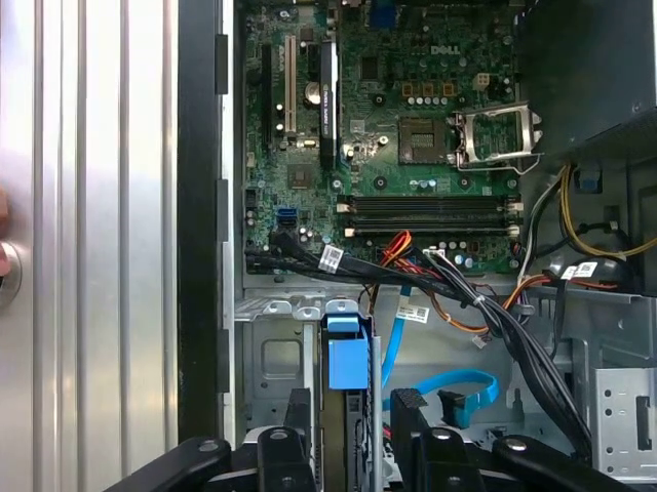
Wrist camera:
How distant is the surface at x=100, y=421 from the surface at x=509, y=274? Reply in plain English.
The vector from the surface at x=509, y=274 to the surface at x=100, y=421 has a length of 397 millimeters.
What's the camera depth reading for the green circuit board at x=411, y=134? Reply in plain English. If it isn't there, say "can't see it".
Along the camera's viewing axis, the green circuit board at x=411, y=134 is 364 millimeters out.
